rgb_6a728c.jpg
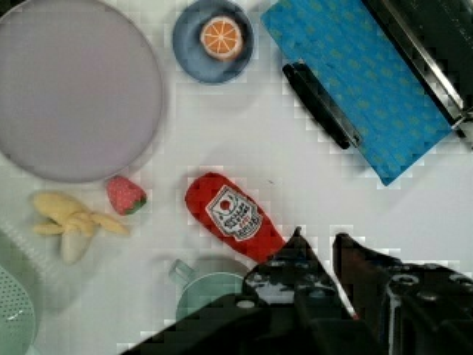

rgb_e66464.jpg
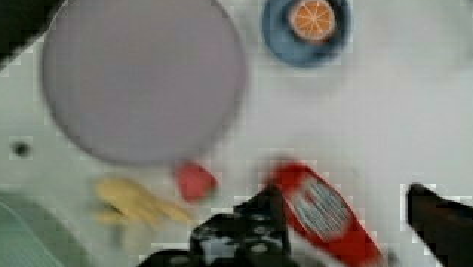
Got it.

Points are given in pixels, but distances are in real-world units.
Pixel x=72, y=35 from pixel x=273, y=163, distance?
29.7 cm
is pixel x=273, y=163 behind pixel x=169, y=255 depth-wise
Yes
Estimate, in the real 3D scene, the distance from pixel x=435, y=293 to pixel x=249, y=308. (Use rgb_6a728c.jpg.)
5.0 cm
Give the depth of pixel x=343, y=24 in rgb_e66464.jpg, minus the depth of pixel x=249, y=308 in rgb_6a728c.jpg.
46.4 cm
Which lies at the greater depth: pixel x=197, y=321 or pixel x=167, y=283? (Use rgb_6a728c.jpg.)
Pixel x=167, y=283
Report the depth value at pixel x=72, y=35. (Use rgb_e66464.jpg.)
56.9 cm
